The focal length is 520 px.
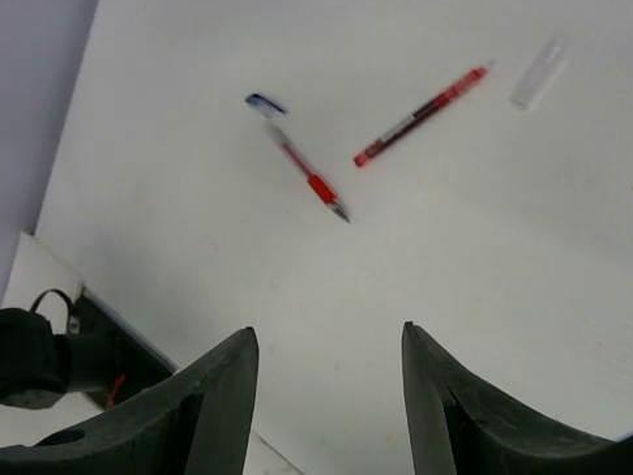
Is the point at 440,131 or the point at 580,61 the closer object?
the point at 580,61

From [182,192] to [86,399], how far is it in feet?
0.933

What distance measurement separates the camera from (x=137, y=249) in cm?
58.2

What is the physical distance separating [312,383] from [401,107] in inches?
8.91

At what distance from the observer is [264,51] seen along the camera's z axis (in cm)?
48.9

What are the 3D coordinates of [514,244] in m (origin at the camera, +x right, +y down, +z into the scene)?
(0.128, 0.005, 0.325)

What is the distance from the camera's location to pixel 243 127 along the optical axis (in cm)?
49.6

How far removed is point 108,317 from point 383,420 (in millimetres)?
365

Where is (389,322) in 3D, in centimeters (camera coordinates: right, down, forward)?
(5.4, 6.3, 37.6)

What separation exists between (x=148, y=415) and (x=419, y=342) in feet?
0.214

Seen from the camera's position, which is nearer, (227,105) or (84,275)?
(227,105)

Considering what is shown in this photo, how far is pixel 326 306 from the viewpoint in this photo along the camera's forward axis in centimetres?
41.3

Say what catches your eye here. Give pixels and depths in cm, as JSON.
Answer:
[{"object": "blue cap", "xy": [264, 105], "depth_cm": 47.9}]

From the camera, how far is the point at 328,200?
417mm

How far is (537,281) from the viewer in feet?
1.029

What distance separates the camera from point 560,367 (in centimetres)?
29.8

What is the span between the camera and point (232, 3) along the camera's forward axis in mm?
524

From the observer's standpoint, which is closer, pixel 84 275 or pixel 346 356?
pixel 346 356
